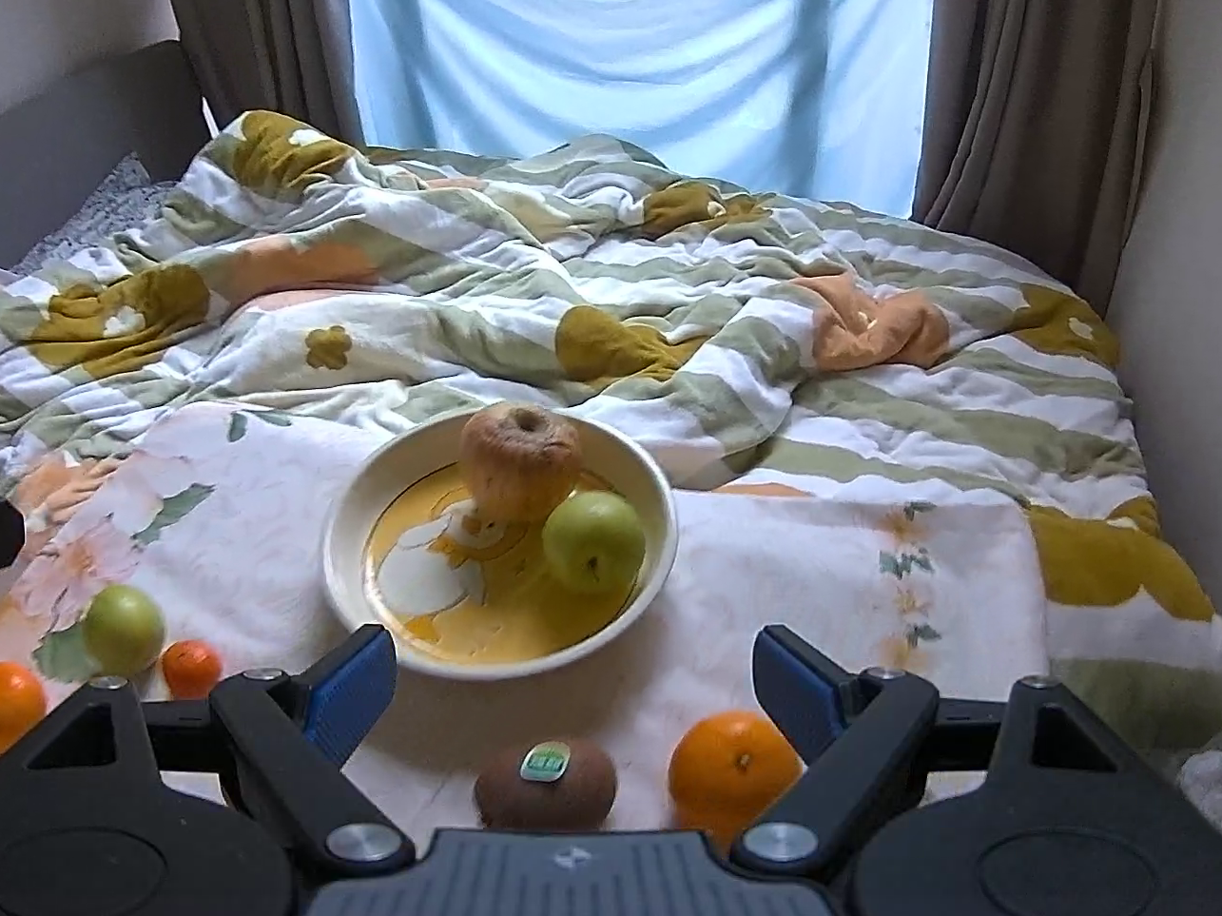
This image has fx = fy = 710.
Question: Work out how far the white bowl is from the camera's viewpoint. In centimetres, please.
Answer: About 44.0 cm.

Question: Of the tangerine located at x=730, y=766 and the wrinkled brown apple located at x=519, y=453, which sits deeper in the scene?
Answer: The wrinkled brown apple.

Question: How wide is the green apple located at x=593, y=534, so I know how far to open the claw? In centimetres, please.
Answer: About 5.2 cm.

Question: narrower than 3 cm, the wrinkled brown apple located at x=519, y=453? (Y/N)
Answer: N.

Question: How far into the scene is the green apple located at x=593, y=534, counting from the camera? In centimetres, please.
Answer: About 35.0 cm.

